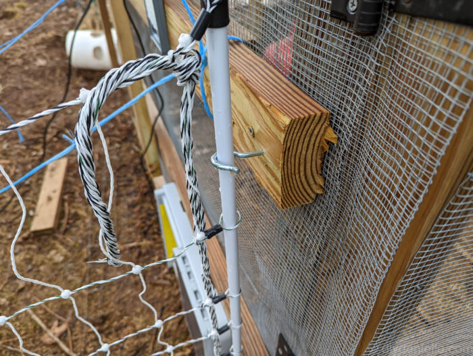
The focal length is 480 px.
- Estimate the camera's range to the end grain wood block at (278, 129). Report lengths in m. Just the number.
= 0.413
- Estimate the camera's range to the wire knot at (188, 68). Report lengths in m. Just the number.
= 0.409
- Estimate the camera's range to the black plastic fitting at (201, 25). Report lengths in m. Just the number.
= 0.366
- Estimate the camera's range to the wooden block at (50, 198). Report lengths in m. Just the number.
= 1.653
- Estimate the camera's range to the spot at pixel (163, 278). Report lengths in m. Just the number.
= 1.427
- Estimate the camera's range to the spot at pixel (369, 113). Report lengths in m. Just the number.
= 0.379
